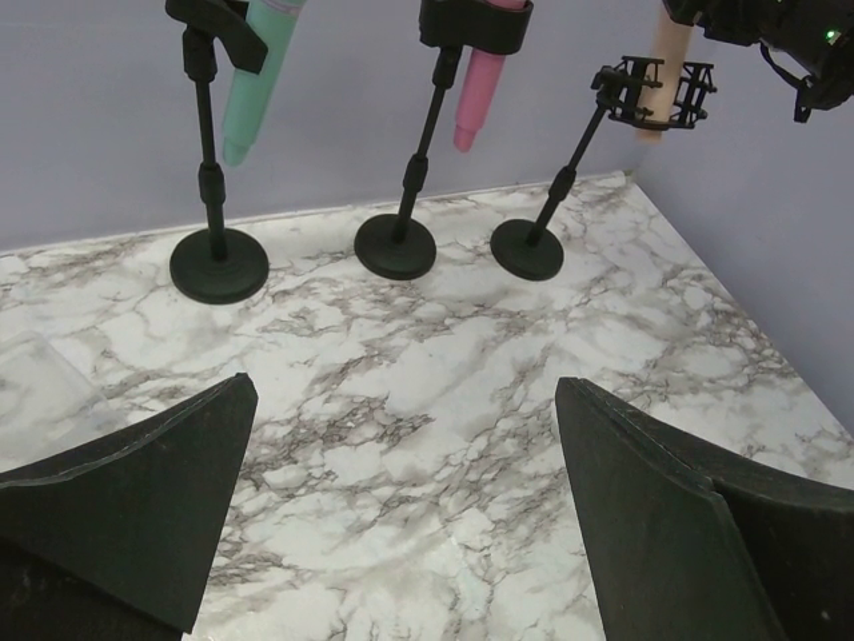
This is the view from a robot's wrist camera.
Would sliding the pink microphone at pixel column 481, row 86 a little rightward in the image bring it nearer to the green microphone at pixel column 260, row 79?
no
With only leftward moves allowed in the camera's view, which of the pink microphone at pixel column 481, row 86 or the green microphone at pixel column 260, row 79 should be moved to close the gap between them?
the pink microphone
